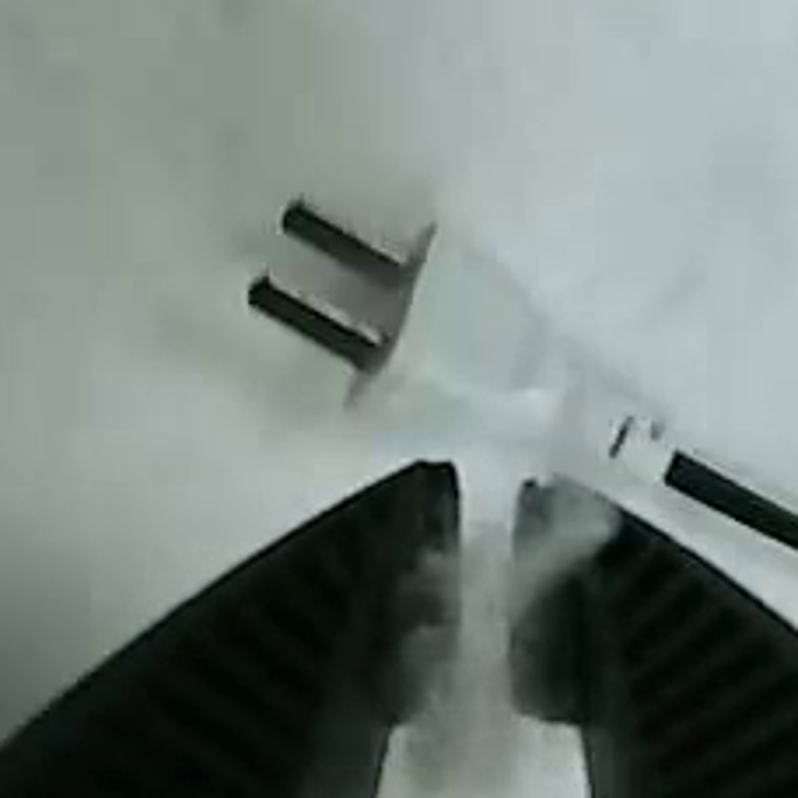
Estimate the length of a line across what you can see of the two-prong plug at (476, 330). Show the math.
Physical size: about 2.0 cm
Edges: (442, 422), (499, 268)
Size in the image = sqrt((499 - 442)^2 + (422 - 268)^2) = 164 px
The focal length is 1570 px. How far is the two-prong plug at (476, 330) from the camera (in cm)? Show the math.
Depth = focal length * physical size / size in the image = 1570 * 2.0 / 164 = 19.1 cm
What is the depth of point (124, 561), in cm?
19.3
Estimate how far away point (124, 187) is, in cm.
19.2
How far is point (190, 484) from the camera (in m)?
0.193
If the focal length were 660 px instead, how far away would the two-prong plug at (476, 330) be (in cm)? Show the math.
Depth = focal length * physical size / size in the image = 660 * 2.0 / 164 = 8.0 cm
